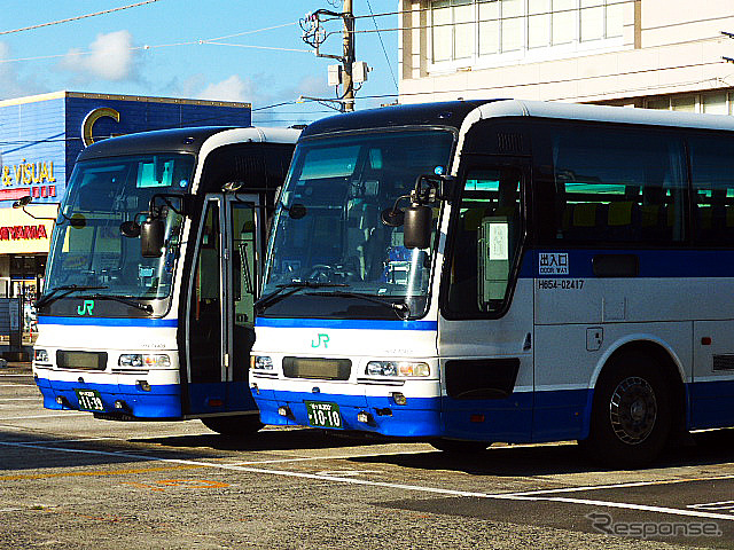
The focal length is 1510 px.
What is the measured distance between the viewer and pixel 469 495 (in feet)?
38.1

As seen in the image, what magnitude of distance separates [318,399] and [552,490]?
2318 mm

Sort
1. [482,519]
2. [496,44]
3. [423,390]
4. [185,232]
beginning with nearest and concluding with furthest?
[482,519] → [423,390] → [185,232] → [496,44]

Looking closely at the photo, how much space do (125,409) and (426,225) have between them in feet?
14.6

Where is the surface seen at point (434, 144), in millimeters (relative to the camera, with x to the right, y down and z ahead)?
(576, -1117, 12914)

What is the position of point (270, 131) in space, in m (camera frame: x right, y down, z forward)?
(-1.05, -1.56, 16.31)

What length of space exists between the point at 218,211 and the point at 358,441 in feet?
9.72

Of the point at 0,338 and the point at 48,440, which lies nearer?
the point at 48,440

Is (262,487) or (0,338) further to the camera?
(0,338)

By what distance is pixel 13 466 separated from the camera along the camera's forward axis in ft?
44.9

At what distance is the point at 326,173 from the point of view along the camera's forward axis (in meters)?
13.6

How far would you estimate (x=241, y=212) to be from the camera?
51.8 ft

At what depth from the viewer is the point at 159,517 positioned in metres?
10.4

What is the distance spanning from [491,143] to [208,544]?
5.12 m

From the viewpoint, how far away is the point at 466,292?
12656mm

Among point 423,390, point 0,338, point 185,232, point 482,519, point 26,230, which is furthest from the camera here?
point 26,230

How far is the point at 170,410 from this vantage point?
14984 millimetres

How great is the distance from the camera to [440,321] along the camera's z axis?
12469mm

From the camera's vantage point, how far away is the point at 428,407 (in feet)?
40.7

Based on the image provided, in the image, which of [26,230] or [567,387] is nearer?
[567,387]

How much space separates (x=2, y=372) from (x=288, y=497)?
21056 millimetres

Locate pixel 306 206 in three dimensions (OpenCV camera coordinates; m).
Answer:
(-0.55, -0.62, 13.66)

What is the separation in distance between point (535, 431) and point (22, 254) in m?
47.5
